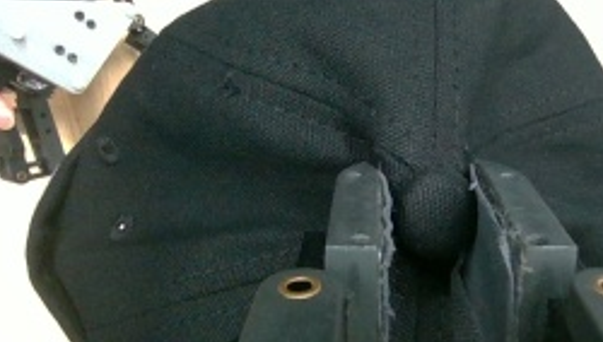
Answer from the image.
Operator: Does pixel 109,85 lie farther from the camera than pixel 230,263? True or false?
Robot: true
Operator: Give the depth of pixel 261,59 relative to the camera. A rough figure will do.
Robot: It's 12 cm away.
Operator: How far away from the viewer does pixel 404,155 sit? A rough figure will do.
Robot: Approximately 10 cm.
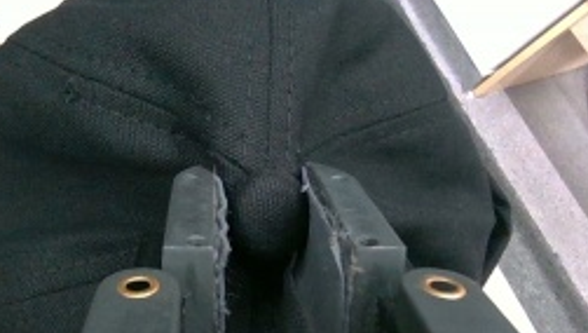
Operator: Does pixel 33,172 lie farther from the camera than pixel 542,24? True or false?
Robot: false
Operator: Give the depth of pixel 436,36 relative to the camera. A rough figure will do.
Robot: It's 169 cm away.
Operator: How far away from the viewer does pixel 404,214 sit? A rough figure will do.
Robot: Approximately 13 cm.
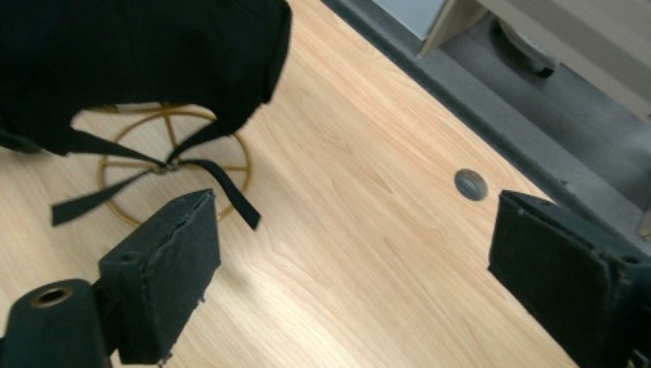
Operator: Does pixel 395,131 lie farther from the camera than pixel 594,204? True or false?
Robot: false
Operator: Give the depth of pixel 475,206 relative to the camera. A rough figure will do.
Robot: It's 43 cm away.
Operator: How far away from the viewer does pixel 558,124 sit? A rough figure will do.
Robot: Approximately 152 cm.
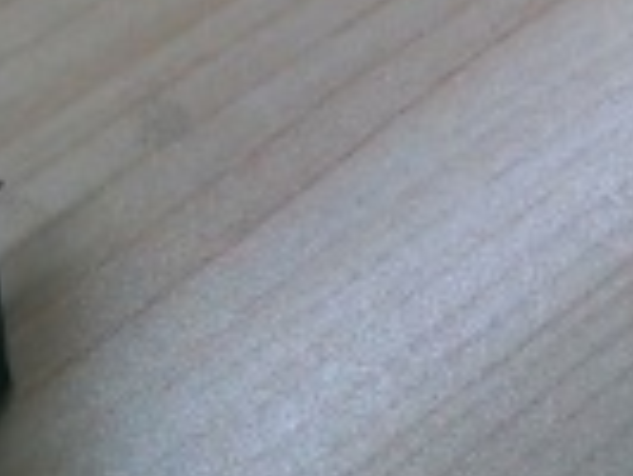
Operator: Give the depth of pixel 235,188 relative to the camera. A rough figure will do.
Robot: It's 14 cm away.
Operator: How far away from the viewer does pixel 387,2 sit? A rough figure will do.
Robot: Approximately 15 cm.
